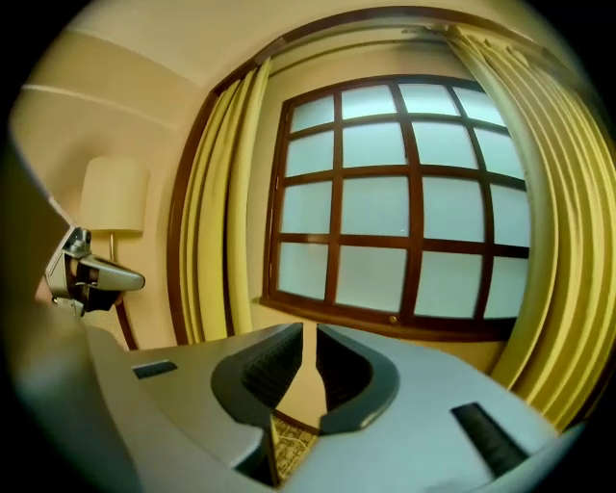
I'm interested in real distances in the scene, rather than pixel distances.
**distance from point (417, 305) to point (412, 262)?**
14.7 cm

**How far does point (249, 122) lie from the point of view of this shot?**
43.0 cm

**Camera distance of point (185, 246)?**
55.8 cm

**Let me know the depth of point (439, 239).**
36.6 cm

**does point (417, 305) sit closer to the lens than point (314, 140) does**
yes

